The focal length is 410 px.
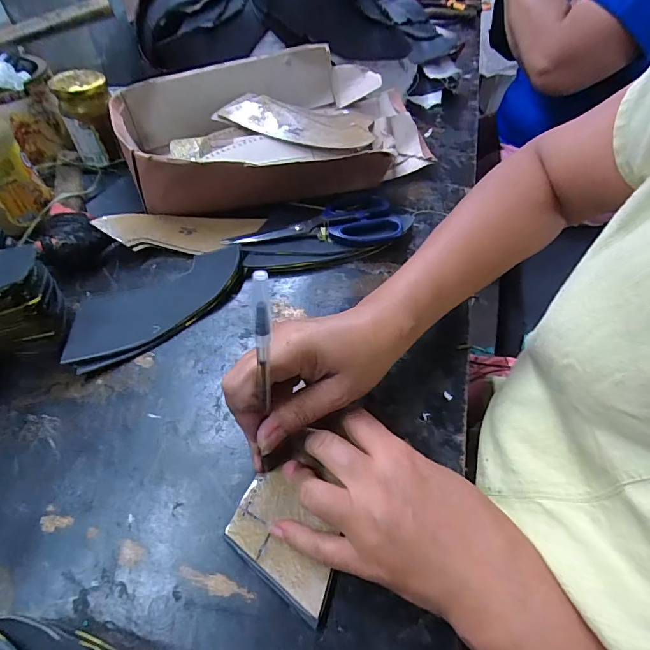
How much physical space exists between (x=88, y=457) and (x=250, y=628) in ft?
0.536

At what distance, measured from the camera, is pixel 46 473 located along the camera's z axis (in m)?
0.288

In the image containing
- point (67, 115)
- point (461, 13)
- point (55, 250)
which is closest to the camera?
point (55, 250)

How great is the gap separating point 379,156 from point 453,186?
0.429 feet

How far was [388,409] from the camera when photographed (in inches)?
12.55

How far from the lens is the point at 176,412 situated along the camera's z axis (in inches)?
12.49

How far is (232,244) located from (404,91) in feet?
1.404

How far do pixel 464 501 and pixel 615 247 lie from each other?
0.515 feet

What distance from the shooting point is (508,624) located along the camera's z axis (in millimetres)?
189

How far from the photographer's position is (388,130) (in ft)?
1.693

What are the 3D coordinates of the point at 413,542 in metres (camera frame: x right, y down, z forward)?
(0.047, 0.115, 0.214)

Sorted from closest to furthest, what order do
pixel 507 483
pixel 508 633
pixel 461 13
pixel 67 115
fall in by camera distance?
pixel 508 633
pixel 507 483
pixel 67 115
pixel 461 13

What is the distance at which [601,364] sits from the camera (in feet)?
0.632

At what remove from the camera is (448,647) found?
0.751 ft

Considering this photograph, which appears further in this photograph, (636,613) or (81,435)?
(81,435)

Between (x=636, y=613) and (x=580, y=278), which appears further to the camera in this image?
(x=580, y=278)

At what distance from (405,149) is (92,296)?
0.415 m

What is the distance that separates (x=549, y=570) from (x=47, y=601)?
28.1 cm

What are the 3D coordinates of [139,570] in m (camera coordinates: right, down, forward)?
(-0.115, 0.152, 0.251)

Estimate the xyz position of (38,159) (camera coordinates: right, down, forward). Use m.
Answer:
(-0.355, -0.205, 0.503)

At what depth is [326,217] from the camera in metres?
0.449

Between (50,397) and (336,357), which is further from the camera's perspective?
(50,397)

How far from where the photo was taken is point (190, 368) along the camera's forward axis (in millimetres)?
344
